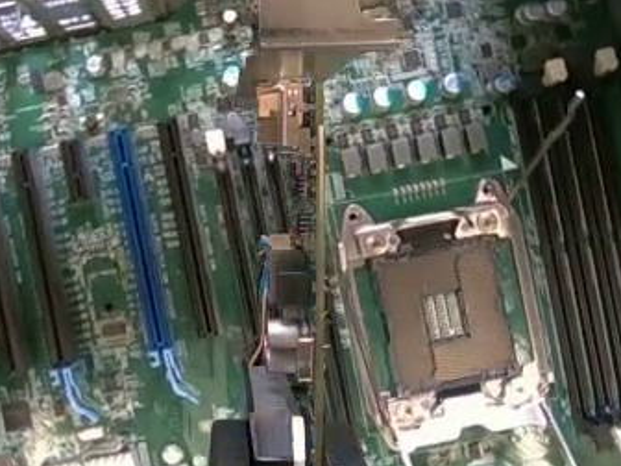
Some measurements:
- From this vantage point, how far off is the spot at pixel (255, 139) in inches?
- 11.2 inches.
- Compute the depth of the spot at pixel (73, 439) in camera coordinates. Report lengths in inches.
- 11.5 inches.
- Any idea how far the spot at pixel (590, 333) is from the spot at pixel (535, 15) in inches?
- 5.1 inches.
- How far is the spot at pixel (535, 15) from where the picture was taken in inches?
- 12.0 inches.
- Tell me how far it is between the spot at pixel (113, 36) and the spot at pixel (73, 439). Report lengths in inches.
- 6.7 inches.
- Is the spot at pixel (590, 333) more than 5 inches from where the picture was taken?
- Yes.
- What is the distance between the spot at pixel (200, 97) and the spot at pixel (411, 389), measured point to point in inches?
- 5.8 inches.
